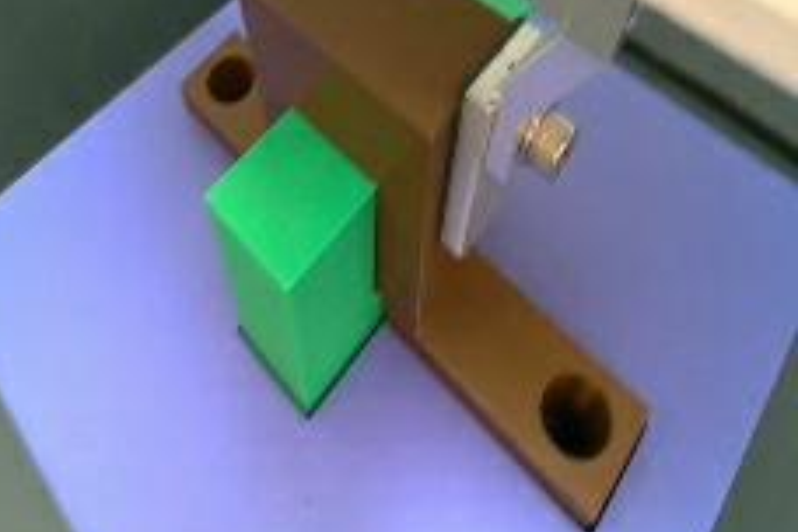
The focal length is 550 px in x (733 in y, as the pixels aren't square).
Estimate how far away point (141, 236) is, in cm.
19.4
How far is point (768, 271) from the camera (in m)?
0.180
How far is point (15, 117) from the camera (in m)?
0.267
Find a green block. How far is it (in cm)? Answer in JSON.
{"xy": [292, 218], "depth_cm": 12.9}
